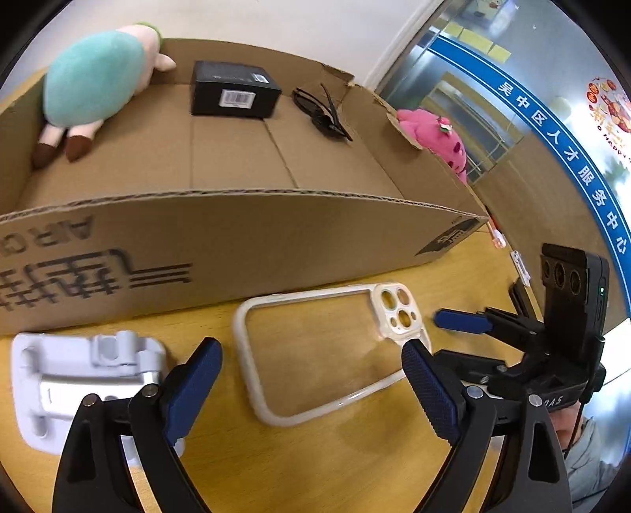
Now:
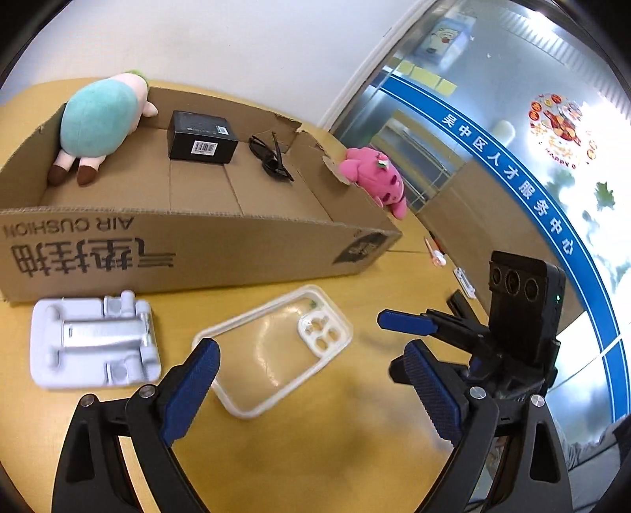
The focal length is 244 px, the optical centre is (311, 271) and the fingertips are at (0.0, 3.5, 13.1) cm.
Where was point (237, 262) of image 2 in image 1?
[290, 258]
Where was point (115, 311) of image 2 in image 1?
[110, 359]
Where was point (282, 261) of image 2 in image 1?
[352, 254]
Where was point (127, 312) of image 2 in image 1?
[125, 365]
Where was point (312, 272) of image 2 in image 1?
[389, 266]
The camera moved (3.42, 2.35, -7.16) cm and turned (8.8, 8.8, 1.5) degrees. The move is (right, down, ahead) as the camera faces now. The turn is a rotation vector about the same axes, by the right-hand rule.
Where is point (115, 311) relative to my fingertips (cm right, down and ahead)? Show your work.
In image 1: (110, 359)
Lens distortion: too large to triangulate
Estimated depth ~ 12.8 cm
Right of the camera ~ -13.8 cm
Down from the camera ~ 2.8 cm
Offset = (right, down, depth) - fingertips = (-13.8, 2.8, 12.8) - (0.0, 3.5, 13.1) = (-13.8, -0.7, -0.3) cm
Between the fingers? no
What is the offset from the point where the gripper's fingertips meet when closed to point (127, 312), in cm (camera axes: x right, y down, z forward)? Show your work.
In image 1: (125, 365)
Lens distortion: too large to triangulate
Estimated depth ~ 13.2 cm
Right of the camera ~ -12.8 cm
Down from the camera ~ 2.8 cm
Offset = (right, down, depth) - fingertips = (-12.8, 2.8, 13.2) - (0.0, 3.5, 13.1) = (-12.8, -0.7, 0.1) cm
Between the fingers? no
